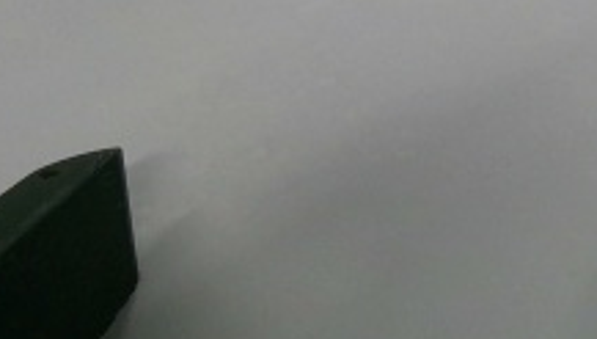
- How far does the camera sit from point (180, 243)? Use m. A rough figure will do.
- ~0.10 m
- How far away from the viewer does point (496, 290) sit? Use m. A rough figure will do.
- ~0.09 m
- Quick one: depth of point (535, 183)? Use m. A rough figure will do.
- ~0.10 m
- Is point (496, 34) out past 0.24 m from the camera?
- No
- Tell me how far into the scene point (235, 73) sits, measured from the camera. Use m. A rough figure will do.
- ~0.11 m
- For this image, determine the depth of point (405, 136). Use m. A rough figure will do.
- ~0.11 m
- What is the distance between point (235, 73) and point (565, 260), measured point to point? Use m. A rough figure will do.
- ~0.07 m
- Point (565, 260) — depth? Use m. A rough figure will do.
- ~0.09 m
